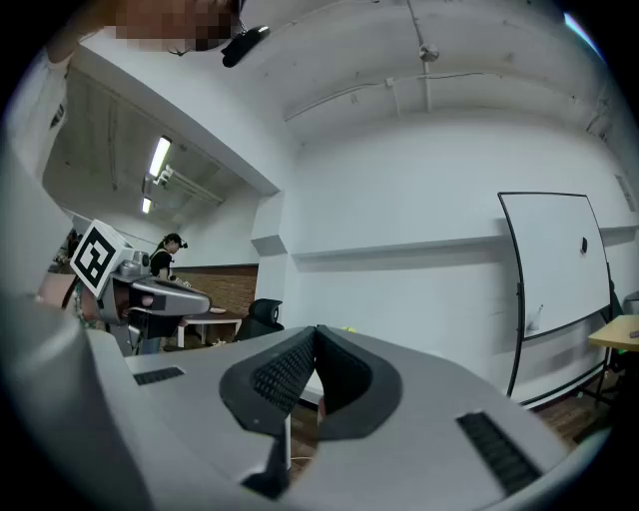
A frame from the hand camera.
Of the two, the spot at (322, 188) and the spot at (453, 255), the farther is the spot at (322, 188).
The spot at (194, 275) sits 2.80 meters from the camera.
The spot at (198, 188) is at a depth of 2.55 meters.
